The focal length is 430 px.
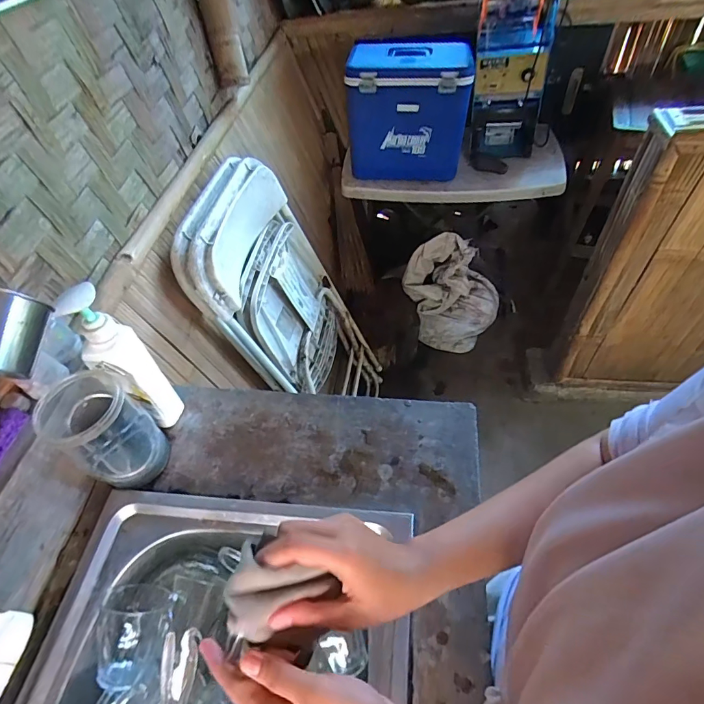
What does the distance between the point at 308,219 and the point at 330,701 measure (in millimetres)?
1386

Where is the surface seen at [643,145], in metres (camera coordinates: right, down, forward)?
(0.636, -0.450, 0.943)

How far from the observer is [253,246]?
40.15 inches

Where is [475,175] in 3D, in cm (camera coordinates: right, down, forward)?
(41.4, -59.0, 145.0)

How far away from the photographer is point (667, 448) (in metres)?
0.209

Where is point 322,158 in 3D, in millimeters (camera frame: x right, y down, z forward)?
(-115, -752, 1685)

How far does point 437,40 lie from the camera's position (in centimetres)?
130.3

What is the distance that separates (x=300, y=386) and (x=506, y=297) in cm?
114.1

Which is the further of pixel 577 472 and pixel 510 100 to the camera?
pixel 510 100

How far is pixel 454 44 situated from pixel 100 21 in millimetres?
940

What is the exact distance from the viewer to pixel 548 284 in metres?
1.868

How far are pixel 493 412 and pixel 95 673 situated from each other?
131.7 cm

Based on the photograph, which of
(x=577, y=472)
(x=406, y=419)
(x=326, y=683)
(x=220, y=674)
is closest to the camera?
(x=326, y=683)

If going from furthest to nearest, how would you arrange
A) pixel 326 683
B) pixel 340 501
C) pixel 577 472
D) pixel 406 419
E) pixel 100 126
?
1. pixel 100 126
2. pixel 406 419
3. pixel 340 501
4. pixel 577 472
5. pixel 326 683

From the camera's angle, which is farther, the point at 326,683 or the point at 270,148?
the point at 270,148

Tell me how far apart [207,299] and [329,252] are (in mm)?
775

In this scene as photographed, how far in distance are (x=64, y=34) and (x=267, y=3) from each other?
1.057 meters

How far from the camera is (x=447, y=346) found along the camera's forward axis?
176.5cm

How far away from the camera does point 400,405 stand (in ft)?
2.054

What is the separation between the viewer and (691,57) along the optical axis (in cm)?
173.8

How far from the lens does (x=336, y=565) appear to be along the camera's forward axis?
30.9cm

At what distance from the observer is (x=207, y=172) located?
101.3 cm
